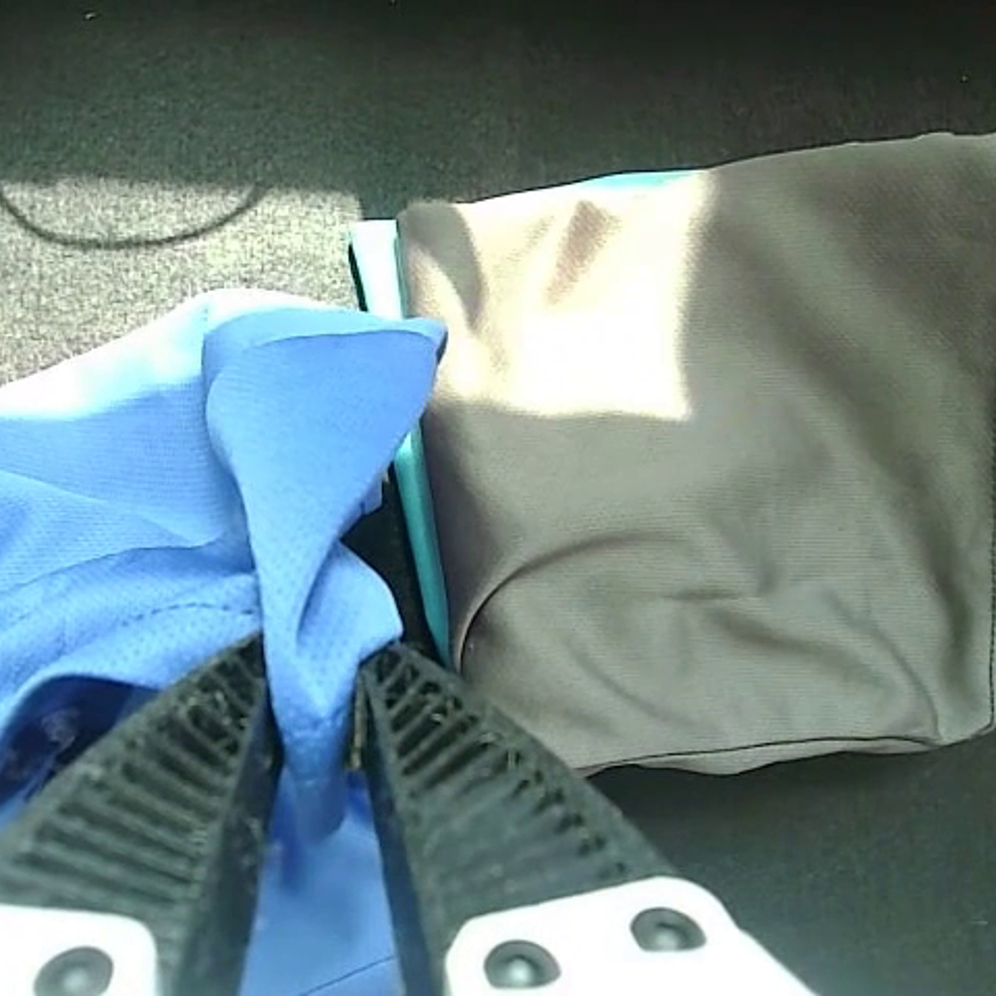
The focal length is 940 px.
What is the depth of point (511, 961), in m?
0.076
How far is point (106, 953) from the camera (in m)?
0.073
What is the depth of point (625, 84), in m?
0.292
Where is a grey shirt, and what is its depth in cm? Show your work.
Position in the image: (706, 459)
Opposite edges: (716, 166), (786, 757)
Span in the image = sqrt((786 - 716)^2 + (757 - 166)^2) = 595 px
True span: about 15.1 cm
Distance = focal length * true span / span in the image = 940 * 15.1 / 595 = 23.9 cm
